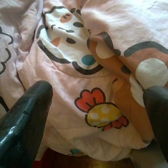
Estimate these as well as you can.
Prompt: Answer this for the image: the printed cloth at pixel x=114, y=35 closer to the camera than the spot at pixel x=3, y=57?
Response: Yes.

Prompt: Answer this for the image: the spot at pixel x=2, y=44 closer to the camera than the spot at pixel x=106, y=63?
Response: No.

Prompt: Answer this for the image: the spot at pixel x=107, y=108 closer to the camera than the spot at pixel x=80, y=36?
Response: Yes.

